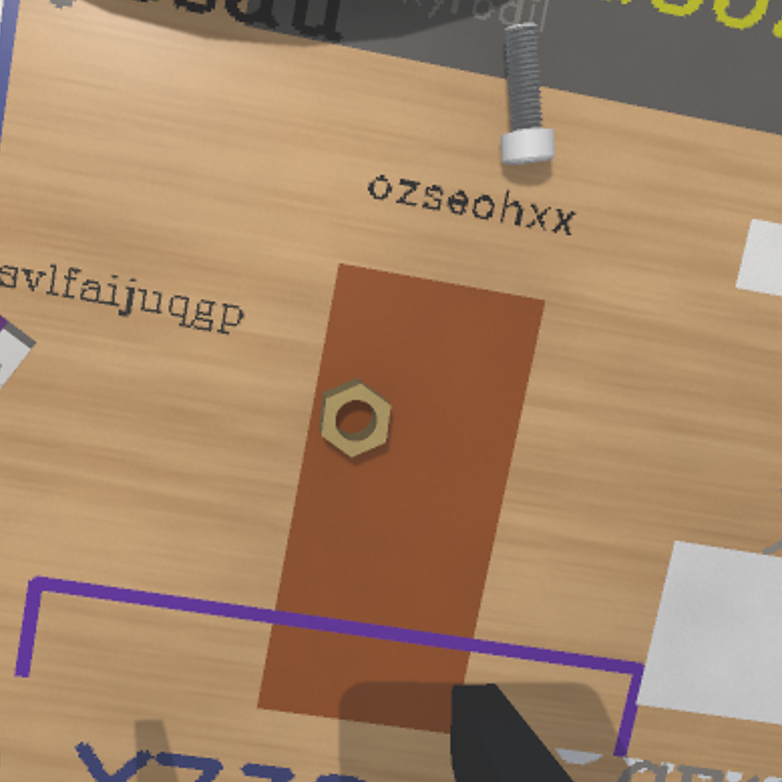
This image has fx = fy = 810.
To reach the bolt located at 525,101, the hand has to go right.
The sideways and vertical offset from the gripper's axis to the nut located at 368,433 is 3.0 cm to the right and 2.2 cm up.
The alignment correction needed for the point at 200,198 in the gripper frame is 1.2 cm to the left and 7.9 cm up.
